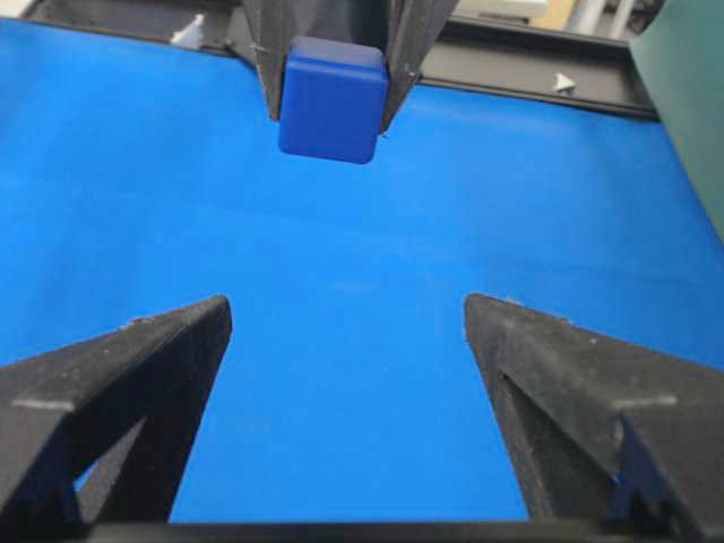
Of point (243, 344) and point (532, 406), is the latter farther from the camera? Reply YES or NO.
NO
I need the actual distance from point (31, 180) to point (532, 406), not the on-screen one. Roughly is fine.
511 mm
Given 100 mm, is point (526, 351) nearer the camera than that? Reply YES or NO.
NO
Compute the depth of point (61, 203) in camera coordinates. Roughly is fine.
541 mm
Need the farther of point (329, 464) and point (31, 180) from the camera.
point (31, 180)
